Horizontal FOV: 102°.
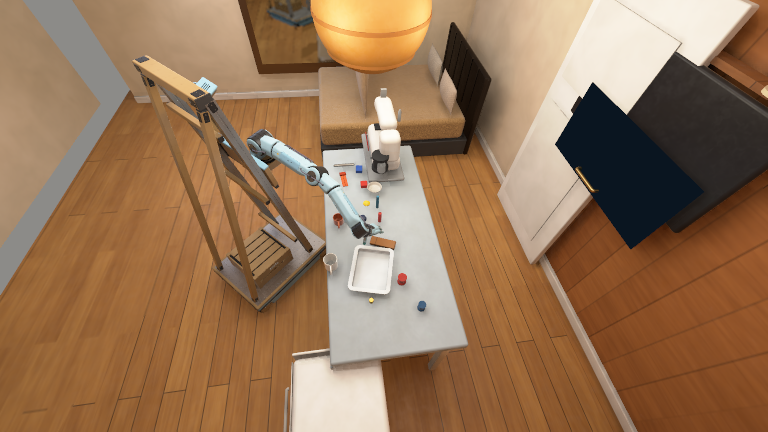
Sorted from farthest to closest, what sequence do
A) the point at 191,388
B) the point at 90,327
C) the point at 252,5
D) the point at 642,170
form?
the point at 252,5 > the point at 90,327 > the point at 191,388 > the point at 642,170

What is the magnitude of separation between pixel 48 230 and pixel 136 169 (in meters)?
0.90

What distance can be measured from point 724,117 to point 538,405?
194.2 cm

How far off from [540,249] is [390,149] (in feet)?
5.16

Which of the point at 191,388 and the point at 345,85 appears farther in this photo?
the point at 345,85

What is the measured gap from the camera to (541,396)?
2183 millimetres

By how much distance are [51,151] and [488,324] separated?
4614 millimetres

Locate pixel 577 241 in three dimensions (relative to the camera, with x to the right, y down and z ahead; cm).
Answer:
(147.5, 19.4, 238.5)

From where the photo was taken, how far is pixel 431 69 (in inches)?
143.27

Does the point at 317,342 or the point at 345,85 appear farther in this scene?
the point at 345,85

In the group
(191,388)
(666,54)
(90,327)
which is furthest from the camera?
(90,327)

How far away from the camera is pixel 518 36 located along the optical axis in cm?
290.7

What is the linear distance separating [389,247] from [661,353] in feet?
5.51

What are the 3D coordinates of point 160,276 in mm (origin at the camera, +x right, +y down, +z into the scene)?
(-1859, 503, 2603)

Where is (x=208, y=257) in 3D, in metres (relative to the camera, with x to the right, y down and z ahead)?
(-1.531, 0.362, 2.729)

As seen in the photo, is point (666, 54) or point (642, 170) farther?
point (642, 170)

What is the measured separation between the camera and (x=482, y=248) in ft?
9.54

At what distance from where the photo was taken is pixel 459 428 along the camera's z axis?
2049 mm

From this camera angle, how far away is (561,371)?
228.7cm

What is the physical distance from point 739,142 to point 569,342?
5.638 ft

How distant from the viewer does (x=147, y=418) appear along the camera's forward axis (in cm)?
201.0

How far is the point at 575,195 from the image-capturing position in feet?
7.20

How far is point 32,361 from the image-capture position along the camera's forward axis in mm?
2180
